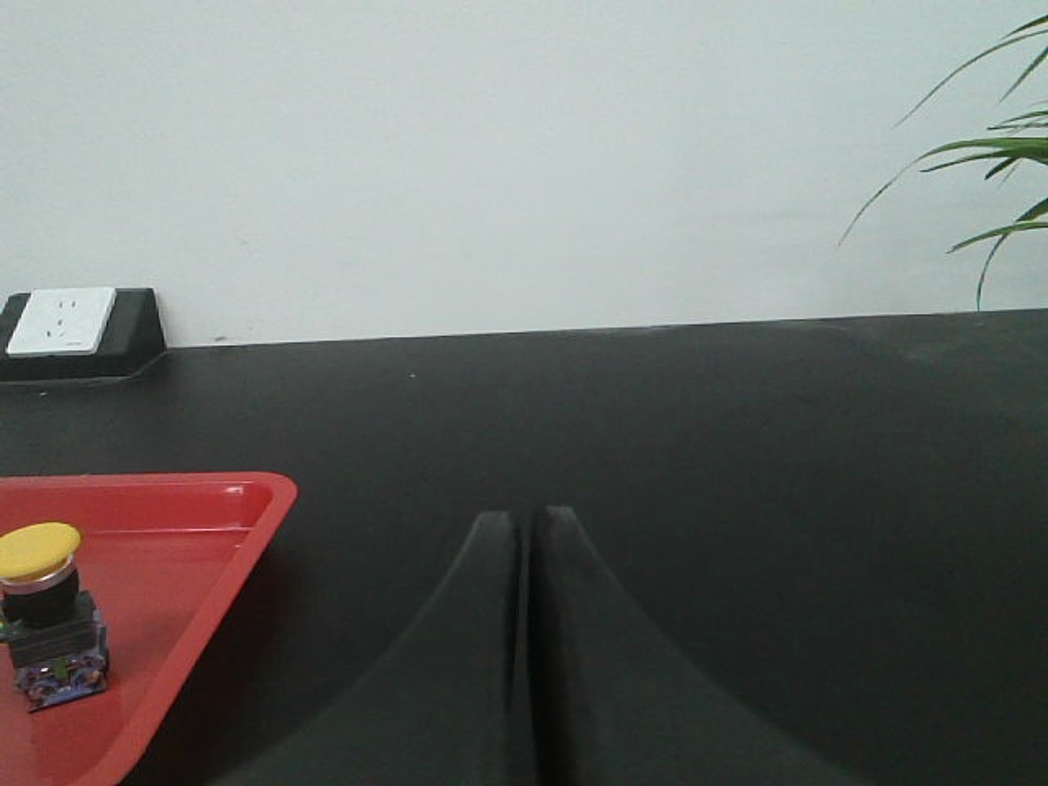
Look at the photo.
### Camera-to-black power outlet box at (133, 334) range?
82.0cm or so.

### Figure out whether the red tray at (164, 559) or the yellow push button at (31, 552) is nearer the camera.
I'd say the yellow push button.

